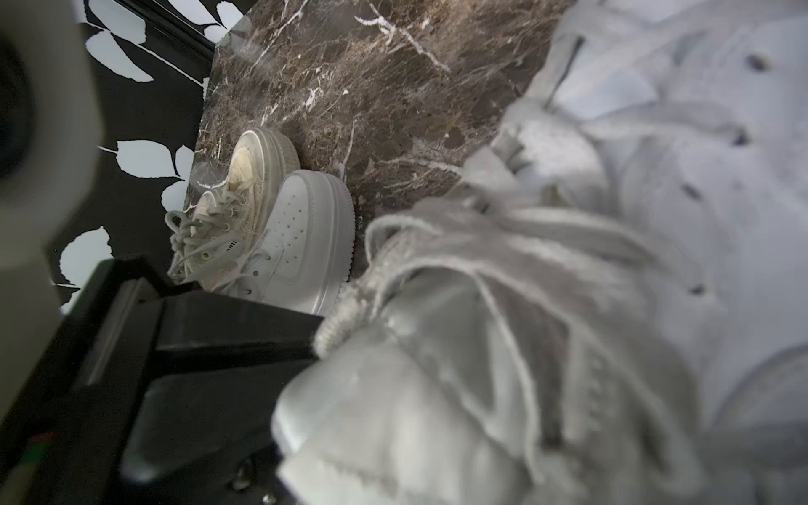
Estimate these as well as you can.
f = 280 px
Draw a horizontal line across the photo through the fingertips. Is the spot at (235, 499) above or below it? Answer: below
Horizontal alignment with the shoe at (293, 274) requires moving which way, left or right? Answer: left
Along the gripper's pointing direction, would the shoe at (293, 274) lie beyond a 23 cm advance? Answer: no
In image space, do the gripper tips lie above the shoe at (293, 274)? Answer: no
